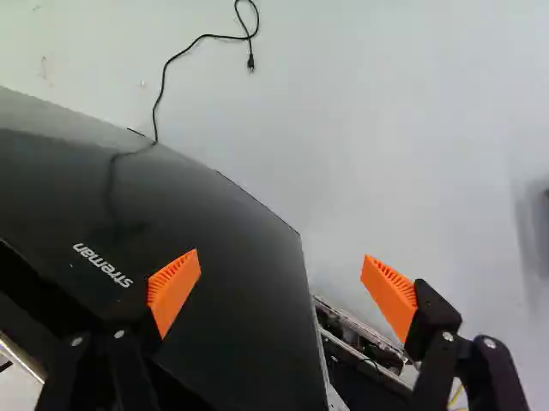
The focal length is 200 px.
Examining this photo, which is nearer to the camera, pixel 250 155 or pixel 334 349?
pixel 334 349

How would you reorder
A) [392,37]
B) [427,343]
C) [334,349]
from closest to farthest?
[427,343], [334,349], [392,37]

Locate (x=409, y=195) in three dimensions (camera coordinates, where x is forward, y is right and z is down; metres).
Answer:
(0.888, 0.549, -0.086)

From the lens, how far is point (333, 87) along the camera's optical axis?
0.845m

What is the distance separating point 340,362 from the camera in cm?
59.5

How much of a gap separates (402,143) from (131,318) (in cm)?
102.1

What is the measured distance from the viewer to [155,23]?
0.834 meters

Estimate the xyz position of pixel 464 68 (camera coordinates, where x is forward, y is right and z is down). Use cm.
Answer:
(81.5, 74.4, -60.3)

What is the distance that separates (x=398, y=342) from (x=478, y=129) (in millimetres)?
974

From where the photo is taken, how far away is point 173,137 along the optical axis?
898 mm

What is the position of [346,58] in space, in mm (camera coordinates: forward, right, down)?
(829, 258, -641)

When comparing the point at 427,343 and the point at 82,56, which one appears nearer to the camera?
the point at 427,343

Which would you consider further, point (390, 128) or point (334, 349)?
point (390, 128)

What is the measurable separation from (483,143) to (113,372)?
125.1 cm

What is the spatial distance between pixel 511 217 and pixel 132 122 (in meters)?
1.717

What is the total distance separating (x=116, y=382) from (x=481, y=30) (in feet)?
4.602

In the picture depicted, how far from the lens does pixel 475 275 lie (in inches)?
35.92

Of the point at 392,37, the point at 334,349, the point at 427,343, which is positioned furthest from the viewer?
the point at 392,37

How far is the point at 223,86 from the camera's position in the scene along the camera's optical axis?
0.861 meters

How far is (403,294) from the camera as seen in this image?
12.9 centimetres

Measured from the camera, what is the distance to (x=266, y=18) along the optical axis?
81.9cm

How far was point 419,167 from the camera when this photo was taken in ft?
2.860

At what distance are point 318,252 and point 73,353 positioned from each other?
879 mm
